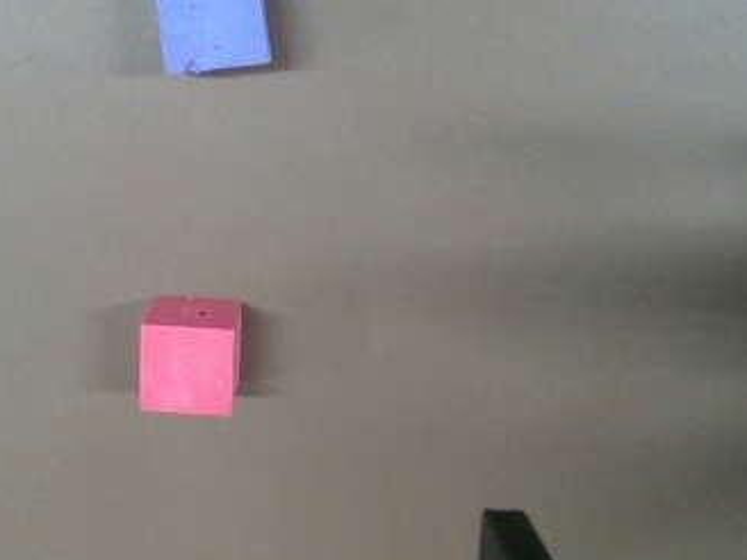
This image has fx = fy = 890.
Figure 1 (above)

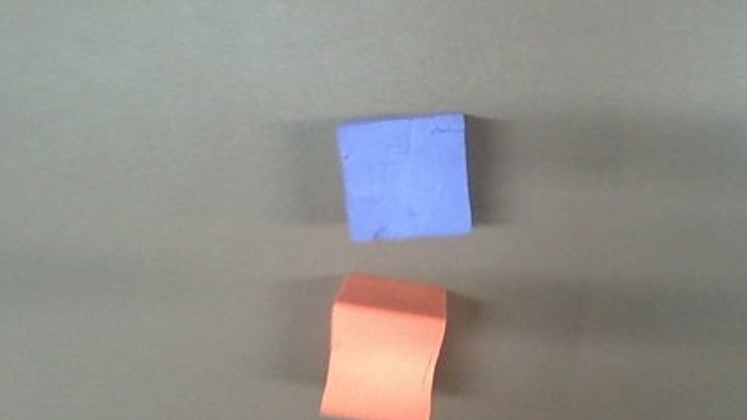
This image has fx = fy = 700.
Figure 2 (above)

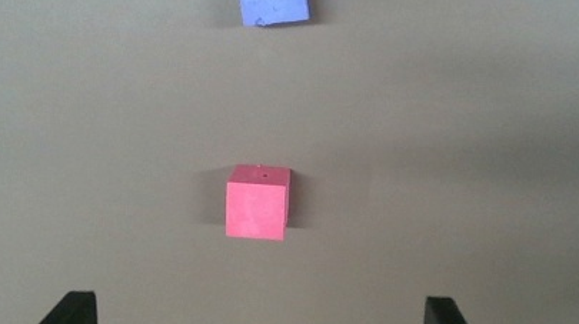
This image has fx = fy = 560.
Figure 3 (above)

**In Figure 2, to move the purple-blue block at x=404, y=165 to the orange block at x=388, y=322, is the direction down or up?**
down

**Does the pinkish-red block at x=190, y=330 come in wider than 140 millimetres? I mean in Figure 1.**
No.

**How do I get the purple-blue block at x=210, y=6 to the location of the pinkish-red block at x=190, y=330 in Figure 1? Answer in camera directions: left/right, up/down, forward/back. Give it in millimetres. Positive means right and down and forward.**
-16, +193, +43

